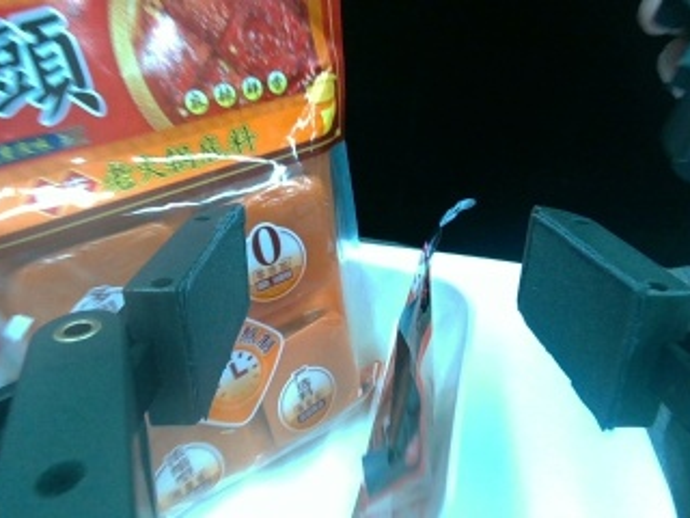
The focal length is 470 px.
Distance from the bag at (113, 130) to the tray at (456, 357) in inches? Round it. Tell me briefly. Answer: About 7in.
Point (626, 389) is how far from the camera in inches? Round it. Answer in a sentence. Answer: Point (626, 389) sits about 3in away.
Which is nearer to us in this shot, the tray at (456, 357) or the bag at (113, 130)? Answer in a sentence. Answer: The bag is closer.
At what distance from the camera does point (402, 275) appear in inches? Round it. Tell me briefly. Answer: Approximately 10in.
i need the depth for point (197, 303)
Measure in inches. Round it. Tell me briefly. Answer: Depth: 3in.
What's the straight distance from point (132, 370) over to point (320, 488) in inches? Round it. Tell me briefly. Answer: Estimated: 8in.
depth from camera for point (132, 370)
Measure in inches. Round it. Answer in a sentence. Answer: I'd say 3in.
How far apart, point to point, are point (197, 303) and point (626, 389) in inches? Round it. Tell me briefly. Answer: 3in or so.
